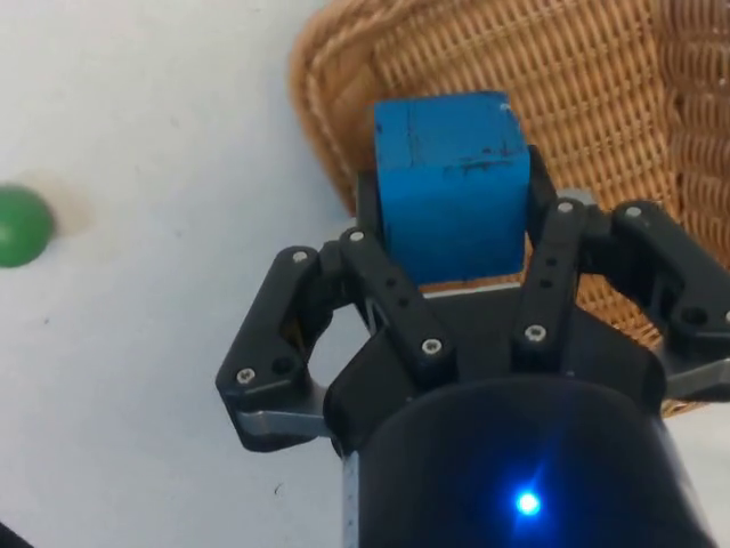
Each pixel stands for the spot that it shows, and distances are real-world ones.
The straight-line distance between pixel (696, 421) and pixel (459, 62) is 33.5 centimetres.
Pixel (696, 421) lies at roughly 50.9 centimetres from the camera.
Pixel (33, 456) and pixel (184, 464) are 11.1 centimetres apart.
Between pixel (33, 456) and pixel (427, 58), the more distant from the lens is pixel (33, 456).
